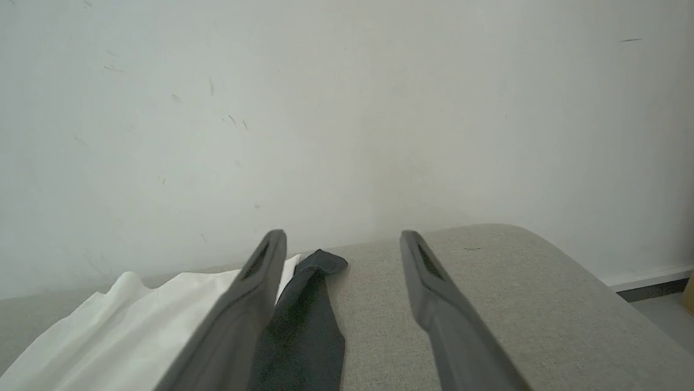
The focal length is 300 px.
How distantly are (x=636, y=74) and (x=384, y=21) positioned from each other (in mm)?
427

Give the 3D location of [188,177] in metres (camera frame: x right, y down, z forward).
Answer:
(-0.284, -0.032, 0.535)

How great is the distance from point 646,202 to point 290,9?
74.2cm

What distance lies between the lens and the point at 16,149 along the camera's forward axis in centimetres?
51.1

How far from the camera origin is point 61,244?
23.32 inches

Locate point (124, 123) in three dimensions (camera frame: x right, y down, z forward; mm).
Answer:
(-374, -122, 495)

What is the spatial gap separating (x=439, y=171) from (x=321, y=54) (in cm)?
27.9

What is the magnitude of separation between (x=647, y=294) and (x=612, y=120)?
44.5 centimetres

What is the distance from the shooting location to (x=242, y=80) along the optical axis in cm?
47.2

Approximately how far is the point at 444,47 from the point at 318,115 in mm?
220

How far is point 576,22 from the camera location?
1.469ft

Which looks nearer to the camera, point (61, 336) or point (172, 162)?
point (61, 336)

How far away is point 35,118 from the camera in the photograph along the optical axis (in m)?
0.490

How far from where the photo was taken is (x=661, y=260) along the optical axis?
0.632 metres

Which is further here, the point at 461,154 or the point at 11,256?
the point at 11,256

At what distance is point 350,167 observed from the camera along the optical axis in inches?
20.87

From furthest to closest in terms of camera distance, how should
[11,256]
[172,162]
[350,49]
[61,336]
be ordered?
1. [11,256]
2. [172,162]
3. [350,49]
4. [61,336]

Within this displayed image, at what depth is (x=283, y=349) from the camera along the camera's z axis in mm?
253

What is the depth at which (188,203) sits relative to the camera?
0.555 meters

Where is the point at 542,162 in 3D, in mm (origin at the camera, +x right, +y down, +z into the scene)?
(350, -58, 534)

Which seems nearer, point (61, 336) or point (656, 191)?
point (61, 336)

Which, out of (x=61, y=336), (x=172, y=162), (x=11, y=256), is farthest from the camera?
(x=11, y=256)

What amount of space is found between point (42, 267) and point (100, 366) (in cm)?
53.5
